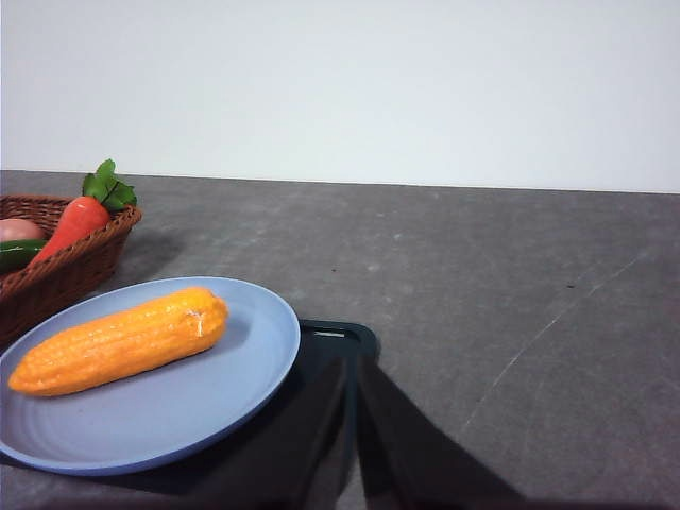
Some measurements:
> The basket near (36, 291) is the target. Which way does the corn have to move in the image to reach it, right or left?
Left
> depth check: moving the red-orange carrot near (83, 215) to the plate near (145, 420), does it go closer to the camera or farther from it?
Closer
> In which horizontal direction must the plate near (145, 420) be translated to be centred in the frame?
Right
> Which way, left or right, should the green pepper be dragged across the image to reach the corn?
Right
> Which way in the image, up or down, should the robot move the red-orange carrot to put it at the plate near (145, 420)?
Down
